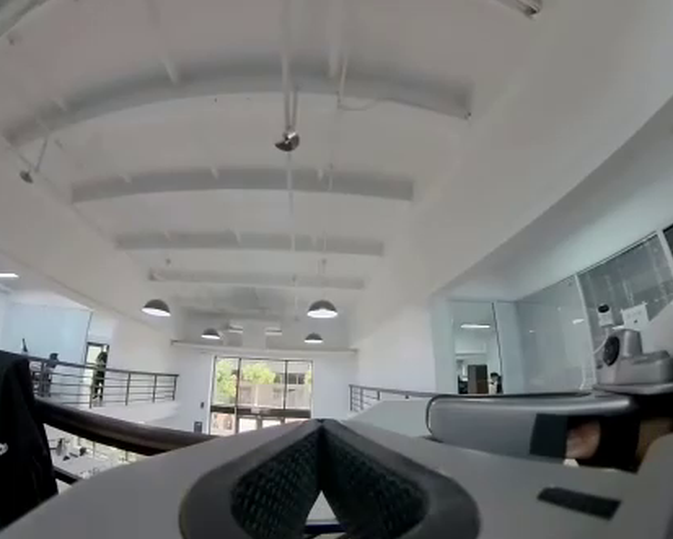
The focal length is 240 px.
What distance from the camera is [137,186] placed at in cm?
296.1

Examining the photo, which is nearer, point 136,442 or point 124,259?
point 136,442

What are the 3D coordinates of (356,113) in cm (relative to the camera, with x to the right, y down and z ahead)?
(21.4, -161.9, 237.8)

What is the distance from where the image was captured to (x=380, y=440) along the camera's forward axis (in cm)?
7.8

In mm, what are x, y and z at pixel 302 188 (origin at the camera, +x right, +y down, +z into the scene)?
(-454, -1116, 3298)

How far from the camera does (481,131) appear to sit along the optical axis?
2.269 meters

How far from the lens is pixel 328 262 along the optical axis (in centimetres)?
486.3

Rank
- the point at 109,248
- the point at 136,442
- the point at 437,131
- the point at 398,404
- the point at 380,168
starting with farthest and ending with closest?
the point at 109,248
the point at 380,168
the point at 437,131
the point at 398,404
the point at 136,442

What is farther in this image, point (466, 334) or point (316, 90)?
point (466, 334)

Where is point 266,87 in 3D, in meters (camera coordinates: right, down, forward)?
(-0.604, -1.683, 1.972)

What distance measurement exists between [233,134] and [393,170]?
6.504ft

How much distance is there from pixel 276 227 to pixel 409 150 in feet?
8.009

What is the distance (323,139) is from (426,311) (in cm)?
268.0

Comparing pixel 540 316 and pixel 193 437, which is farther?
pixel 540 316

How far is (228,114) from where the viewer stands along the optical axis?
2323mm

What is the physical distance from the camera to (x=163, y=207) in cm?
342.5

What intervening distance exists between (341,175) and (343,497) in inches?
133.98

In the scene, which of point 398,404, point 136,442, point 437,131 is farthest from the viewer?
point 437,131

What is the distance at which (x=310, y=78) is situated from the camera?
2.028 metres

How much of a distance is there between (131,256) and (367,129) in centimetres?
499.4

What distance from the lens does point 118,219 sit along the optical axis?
3.434m

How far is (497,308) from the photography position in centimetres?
369.9

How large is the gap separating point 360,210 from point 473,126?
6.318ft
